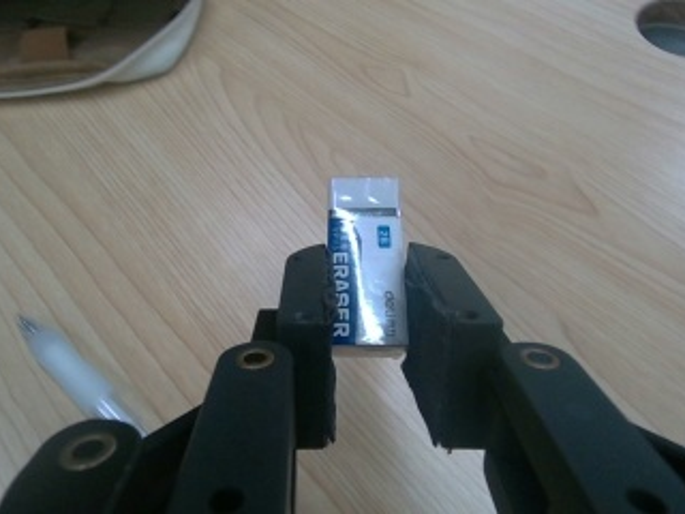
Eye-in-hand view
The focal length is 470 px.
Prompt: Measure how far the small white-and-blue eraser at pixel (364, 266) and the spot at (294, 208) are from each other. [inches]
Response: 4.3 inches

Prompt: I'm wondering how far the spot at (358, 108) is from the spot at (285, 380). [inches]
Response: 7.2 inches

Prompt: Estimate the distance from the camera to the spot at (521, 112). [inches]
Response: 8.6 inches

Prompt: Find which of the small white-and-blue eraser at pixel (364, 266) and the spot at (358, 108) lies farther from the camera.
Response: The spot at (358, 108)

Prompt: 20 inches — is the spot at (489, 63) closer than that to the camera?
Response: Yep

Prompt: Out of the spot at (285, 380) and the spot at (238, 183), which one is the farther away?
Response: The spot at (238, 183)

